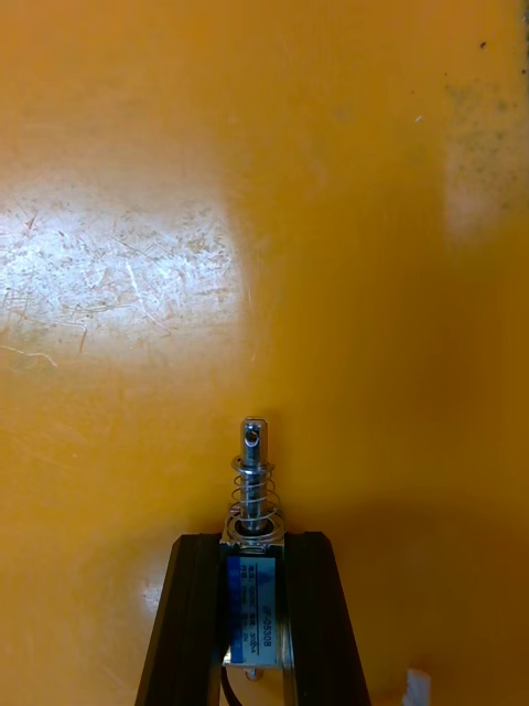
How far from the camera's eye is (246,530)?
0.096m

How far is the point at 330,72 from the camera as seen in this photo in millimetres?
91

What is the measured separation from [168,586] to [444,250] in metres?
0.091

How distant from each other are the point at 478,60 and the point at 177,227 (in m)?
0.072

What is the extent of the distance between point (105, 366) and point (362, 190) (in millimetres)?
71

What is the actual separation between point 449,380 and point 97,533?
0.094m

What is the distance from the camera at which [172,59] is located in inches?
3.63

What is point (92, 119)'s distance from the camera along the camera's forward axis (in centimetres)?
9.5

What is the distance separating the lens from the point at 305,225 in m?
0.096

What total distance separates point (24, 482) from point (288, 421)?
0.223ft

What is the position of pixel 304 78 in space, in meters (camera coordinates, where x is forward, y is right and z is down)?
(0.091, 0.011, -0.056)

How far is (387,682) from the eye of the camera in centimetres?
11.1

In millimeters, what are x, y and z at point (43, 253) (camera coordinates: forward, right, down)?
(99, -49, -21)

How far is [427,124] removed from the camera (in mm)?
91

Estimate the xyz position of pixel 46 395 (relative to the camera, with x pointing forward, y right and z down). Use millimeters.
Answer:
(104, -50, 13)

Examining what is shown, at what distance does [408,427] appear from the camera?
3.97 inches

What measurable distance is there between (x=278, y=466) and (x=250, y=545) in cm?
1.9

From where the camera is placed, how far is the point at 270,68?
0.300ft
